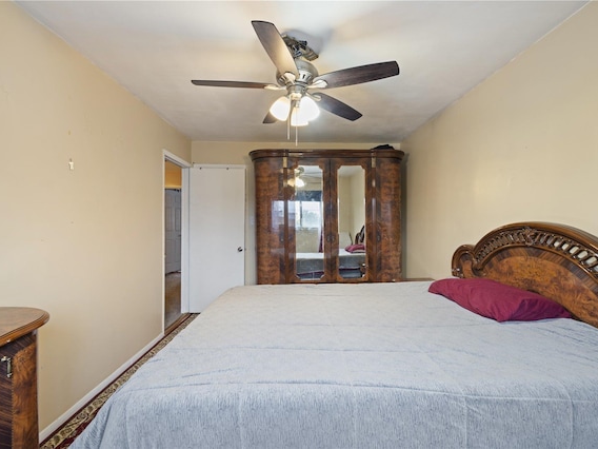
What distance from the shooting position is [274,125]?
3.37 meters

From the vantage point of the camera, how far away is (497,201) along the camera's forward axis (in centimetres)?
209

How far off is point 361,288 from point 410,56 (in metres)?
1.69

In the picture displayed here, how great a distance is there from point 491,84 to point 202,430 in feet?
8.96

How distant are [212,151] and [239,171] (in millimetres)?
472

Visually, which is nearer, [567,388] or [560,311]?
[567,388]

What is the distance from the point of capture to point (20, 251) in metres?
1.56

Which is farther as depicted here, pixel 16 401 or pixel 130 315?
pixel 130 315

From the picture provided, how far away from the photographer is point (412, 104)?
270 centimetres

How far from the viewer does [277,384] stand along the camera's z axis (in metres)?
0.93

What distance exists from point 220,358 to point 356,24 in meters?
1.81

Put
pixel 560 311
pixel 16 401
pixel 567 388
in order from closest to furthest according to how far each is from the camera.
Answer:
pixel 567 388
pixel 16 401
pixel 560 311

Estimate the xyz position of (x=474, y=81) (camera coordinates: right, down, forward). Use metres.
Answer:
(1.40, -1.13, 2.22)

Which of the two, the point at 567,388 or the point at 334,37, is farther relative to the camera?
the point at 334,37

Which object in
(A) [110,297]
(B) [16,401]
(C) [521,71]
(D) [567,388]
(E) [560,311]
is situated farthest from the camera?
(A) [110,297]

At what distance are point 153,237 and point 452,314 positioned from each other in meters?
2.80

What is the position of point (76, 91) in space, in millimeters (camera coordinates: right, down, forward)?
(-1451, -871, 1944)

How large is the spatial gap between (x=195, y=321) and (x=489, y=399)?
1.31 m

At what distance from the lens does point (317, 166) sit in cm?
349

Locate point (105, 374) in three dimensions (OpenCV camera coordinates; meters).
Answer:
(-1.49, 1.16, 2.28)

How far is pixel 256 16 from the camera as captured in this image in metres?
1.54

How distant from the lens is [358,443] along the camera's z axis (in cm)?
87

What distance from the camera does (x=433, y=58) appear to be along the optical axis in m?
1.93
